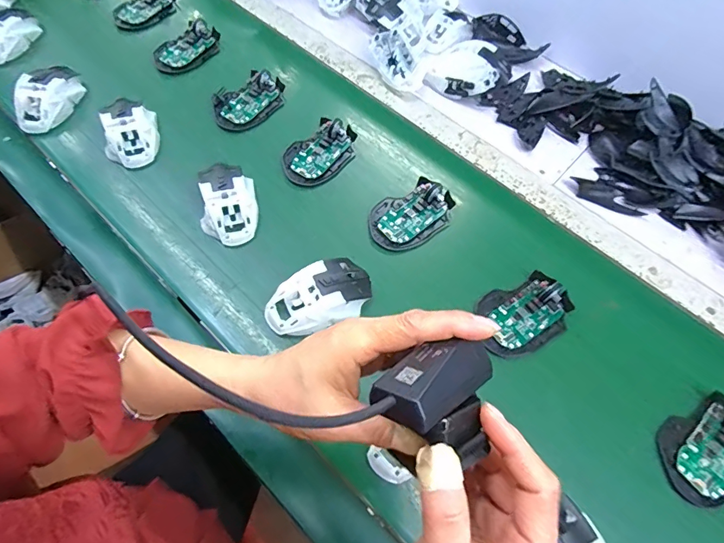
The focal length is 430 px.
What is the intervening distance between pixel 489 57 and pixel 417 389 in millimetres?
624

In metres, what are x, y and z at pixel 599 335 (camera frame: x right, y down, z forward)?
(0.258, 0.069, 0.493)

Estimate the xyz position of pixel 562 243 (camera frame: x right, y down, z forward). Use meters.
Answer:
(0.246, -0.036, 0.549)

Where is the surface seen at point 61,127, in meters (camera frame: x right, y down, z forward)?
(-0.402, -0.192, 0.542)

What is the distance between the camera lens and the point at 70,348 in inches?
11.44

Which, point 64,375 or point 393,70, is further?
point 393,70

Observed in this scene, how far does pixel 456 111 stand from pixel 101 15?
597mm

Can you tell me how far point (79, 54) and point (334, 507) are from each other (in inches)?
28.08

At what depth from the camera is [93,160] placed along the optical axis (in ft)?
1.74

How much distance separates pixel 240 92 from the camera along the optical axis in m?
0.59

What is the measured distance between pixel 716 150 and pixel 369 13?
1.752 ft

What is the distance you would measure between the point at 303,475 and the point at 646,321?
41.2 centimetres

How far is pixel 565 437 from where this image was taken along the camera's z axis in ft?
1.42

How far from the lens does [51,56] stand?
0.60 meters

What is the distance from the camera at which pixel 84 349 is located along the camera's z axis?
29.1cm

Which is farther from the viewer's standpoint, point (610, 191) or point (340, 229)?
point (610, 191)

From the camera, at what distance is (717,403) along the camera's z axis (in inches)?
18.01

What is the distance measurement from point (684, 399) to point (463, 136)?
40.1cm

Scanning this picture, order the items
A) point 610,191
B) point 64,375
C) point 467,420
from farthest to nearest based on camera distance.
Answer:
point 610,191
point 64,375
point 467,420

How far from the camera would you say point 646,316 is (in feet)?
1.69

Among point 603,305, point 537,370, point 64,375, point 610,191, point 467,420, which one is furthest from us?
point 610,191

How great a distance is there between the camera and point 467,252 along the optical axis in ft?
1.72

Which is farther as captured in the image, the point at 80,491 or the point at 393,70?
the point at 393,70
